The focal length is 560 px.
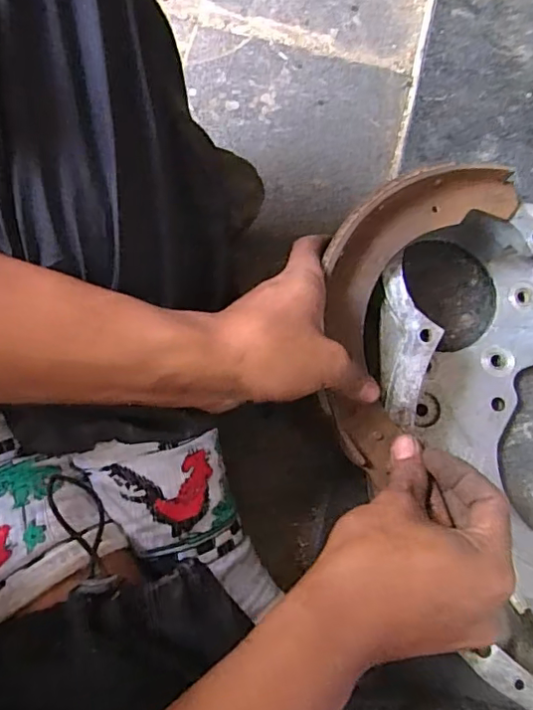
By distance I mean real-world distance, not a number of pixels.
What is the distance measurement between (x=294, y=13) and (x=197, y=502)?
1.444 feet

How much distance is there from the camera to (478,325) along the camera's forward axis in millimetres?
447

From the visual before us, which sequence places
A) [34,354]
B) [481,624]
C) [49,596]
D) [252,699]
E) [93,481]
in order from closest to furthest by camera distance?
1. [252,699]
2. [34,354]
3. [481,624]
4. [49,596]
5. [93,481]

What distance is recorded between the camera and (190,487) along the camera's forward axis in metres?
0.34

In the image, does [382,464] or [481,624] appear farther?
[382,464]

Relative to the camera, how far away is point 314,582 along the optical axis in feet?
0.86

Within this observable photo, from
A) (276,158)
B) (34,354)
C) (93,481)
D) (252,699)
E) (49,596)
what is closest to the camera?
(252,699)

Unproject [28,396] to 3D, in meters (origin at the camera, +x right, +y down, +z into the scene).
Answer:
(-0.113, 0.019, 0.264)

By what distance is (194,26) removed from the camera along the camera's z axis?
0.51m

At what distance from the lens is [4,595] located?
1.001 ft

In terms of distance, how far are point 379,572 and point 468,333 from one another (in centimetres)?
24.8

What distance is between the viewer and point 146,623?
290mm

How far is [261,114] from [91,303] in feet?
0.99

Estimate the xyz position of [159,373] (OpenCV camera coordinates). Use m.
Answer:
(-0.051, 0.009, 0.265)

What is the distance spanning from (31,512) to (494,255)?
37.6 centimetres

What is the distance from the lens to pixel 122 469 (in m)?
0.32

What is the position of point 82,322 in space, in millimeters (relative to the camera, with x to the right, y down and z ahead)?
(-83, -15, 251)

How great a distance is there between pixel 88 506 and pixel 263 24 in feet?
1.43

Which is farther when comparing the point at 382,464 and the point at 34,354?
the point at 382,464

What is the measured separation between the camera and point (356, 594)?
0.25 m

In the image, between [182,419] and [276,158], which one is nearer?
[182,419]

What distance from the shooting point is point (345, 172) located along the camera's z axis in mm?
474

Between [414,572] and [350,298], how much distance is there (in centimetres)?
17.5
